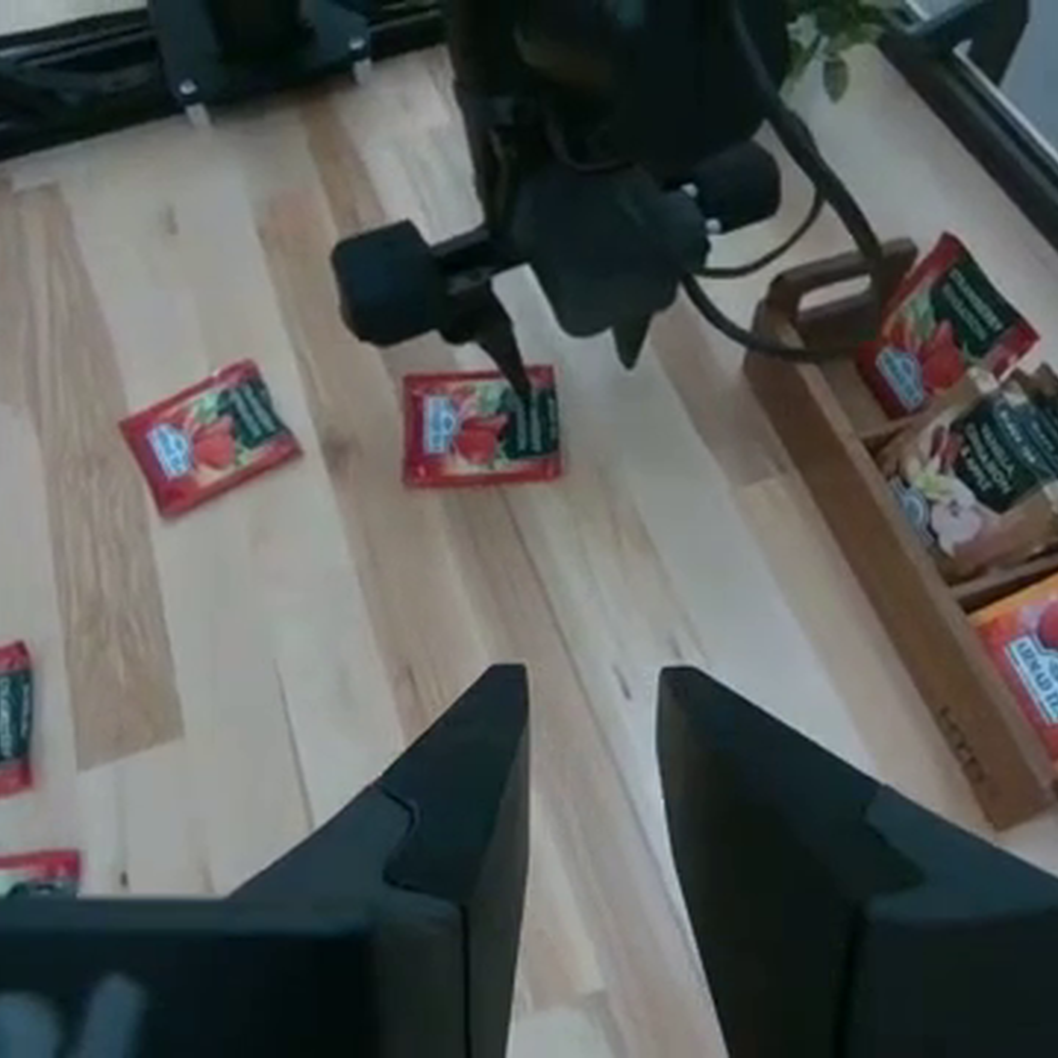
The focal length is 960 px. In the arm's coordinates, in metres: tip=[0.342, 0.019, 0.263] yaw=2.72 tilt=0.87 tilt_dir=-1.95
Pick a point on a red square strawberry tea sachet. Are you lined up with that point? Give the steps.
Red square strawberry tea sachet: pixel (483, 436)
Going straight down, the gripper lands at: (566, 957)
Gap right in the image: about -0.034 m
Gap up in the image: about 0.232 m
Image right, in the arm's axes = (cos(yaw), sin(yaw)) = (cos(2.72), sin(2.72)) = (-0.912, 0.409)
Image up, in the arm's axes = (-sin(yaw), cos(yaw)) = (-0.409, -0.912)
Move = gap right * image right + gap up * image up = -0.034 * (-0.912, 0.409) + 0.232 * (-0.409, -0.912) = (-0.064, -0.225) m
New position = tip + move = (0.342, 0.019) + (-0.064, -0.225) = (0.278, -0.206) m
Length of the move = sqrt((-0.064)^2 + (-0.225)^2) = 0.234 m
Lined up (within 0.02 m)? 0.234 >= 0.02, so no
